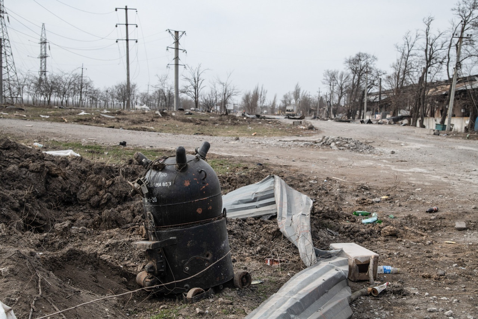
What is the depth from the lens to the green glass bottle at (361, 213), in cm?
732.4
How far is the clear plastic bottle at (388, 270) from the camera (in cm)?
477.3
